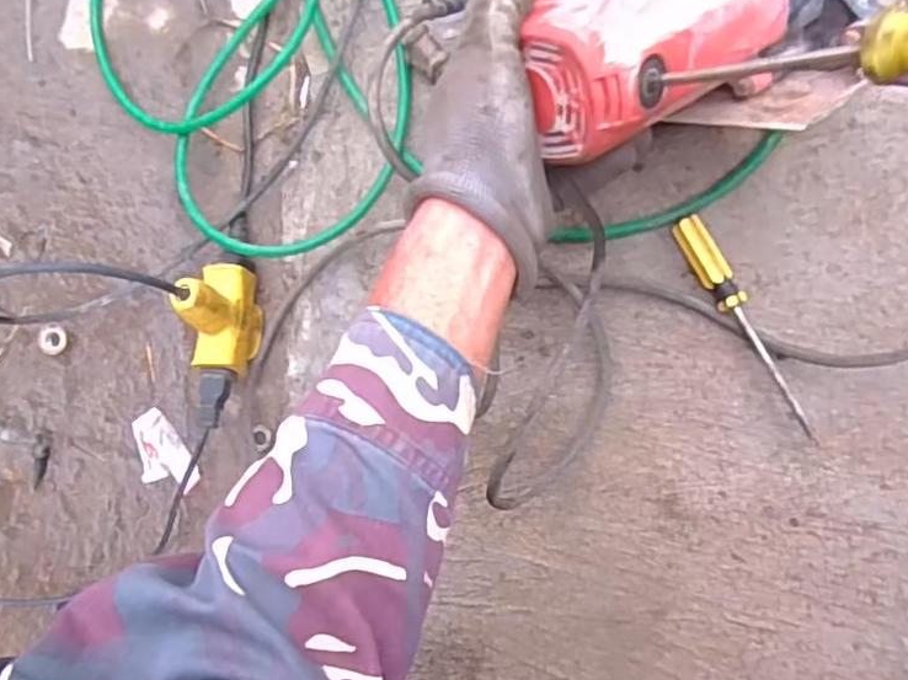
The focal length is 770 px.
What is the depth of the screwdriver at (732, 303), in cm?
49.3
